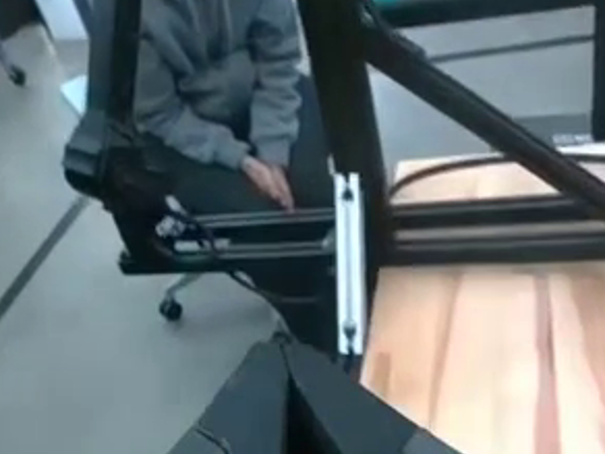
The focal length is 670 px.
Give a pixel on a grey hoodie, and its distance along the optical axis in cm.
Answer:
[212, 27], 109.2 cm

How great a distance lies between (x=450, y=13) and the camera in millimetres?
1011

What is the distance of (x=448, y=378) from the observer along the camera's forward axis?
1.743 ft

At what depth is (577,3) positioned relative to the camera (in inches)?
38.36

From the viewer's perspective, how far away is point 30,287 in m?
2.228

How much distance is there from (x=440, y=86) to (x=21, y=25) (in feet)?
15.132

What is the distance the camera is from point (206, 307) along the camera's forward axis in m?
1.952

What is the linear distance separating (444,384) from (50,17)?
170.46 inches

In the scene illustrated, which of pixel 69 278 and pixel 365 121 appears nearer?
pixel 365 121

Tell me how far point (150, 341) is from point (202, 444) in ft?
6.194

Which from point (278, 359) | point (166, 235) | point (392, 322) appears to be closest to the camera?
point (278, 359)

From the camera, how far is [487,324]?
1.864ft

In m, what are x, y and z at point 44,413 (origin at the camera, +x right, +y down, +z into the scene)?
(-0.700, 0.506, 1.737)

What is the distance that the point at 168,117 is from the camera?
1.127 m

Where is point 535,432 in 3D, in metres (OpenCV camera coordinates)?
(0.157, 0.141, 0.479)

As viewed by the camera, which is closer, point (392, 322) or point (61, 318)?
point (392, 322)

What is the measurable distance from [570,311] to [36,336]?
1808mm

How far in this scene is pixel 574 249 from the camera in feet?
1.976
